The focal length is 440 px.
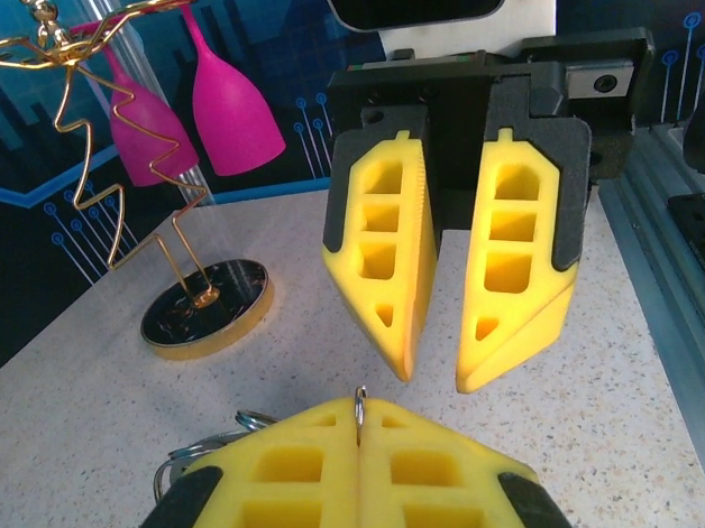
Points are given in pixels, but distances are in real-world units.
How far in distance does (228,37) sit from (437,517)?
2.509ft

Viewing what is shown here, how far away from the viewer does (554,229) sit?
0.10 m

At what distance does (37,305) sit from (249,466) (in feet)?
2.18

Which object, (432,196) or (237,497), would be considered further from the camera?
(432,196)

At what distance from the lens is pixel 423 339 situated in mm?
388

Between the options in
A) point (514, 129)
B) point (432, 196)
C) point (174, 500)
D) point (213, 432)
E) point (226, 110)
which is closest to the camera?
point (174, 500)

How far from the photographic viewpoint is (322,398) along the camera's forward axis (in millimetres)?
364

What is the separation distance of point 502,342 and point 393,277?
31 millimetres

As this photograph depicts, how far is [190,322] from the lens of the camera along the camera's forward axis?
47.3 cm

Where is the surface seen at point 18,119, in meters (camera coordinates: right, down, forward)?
(-0.449, -0.195, 0.583)

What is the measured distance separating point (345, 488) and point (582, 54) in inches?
5.20

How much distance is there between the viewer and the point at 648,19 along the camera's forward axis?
0.53 meters

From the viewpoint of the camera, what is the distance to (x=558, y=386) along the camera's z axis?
31.3cm

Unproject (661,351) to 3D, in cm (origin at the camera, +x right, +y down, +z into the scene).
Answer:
(22.6, 6.4, 31.5)

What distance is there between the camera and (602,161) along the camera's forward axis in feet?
0.46

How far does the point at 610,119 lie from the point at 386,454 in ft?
0.41

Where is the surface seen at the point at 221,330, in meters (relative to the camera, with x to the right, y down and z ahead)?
(-0.134, 0.068, 0.448)

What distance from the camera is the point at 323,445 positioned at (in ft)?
0.24

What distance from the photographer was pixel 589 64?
0.415 ft

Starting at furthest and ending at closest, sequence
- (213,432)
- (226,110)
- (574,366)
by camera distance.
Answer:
1. (226,110)
2. (213,432)
3. (574,366)

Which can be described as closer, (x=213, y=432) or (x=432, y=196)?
(x=432, y=196)

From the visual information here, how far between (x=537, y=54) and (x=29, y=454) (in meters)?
0.51

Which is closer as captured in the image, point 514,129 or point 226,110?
point 514,129
